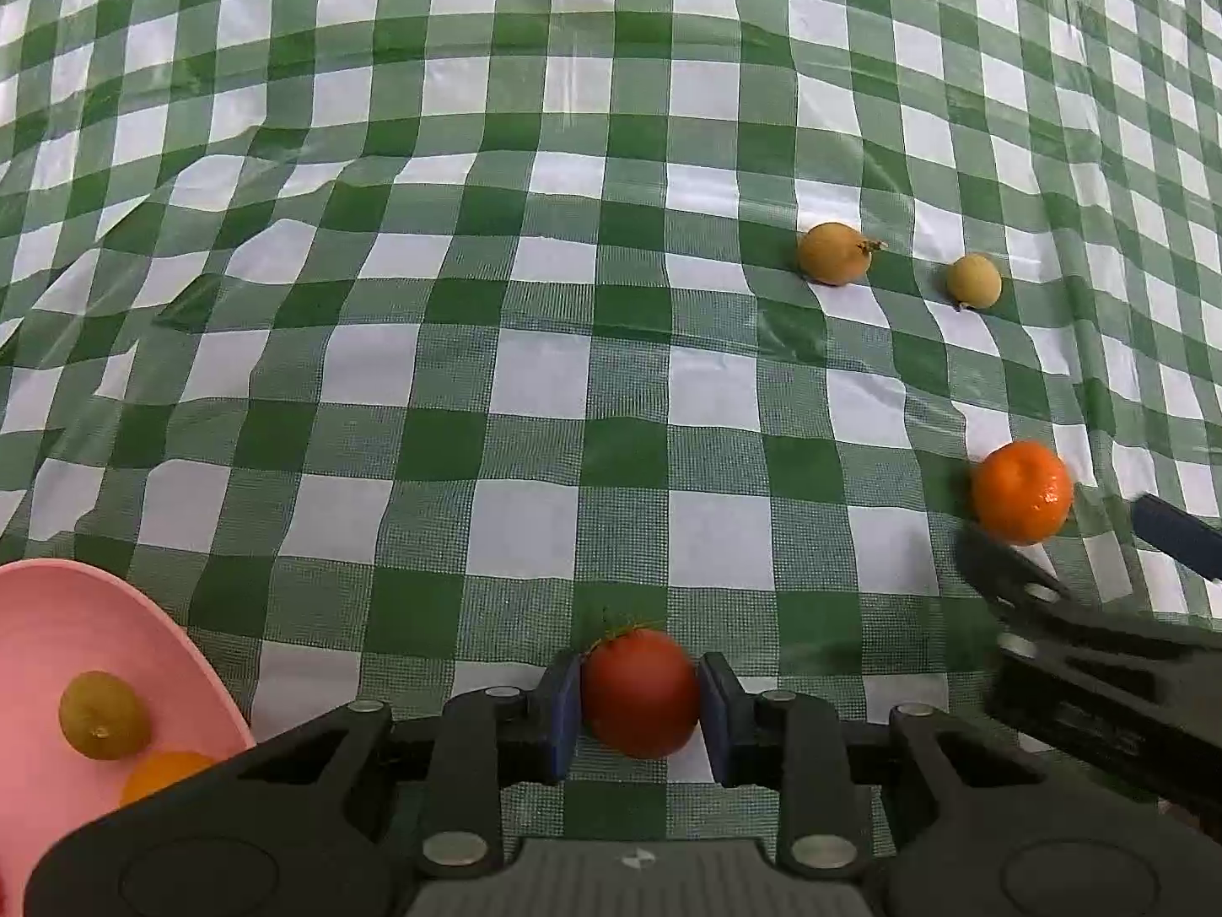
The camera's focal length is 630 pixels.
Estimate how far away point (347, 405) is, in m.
0.193
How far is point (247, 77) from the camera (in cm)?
21.8
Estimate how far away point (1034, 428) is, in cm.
23.6
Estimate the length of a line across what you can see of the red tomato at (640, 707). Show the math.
True size ≈ 3.2 cm
Opposite edges: (640, 626), (640, 758)
Apparent size = 758 − 626 = 132 px
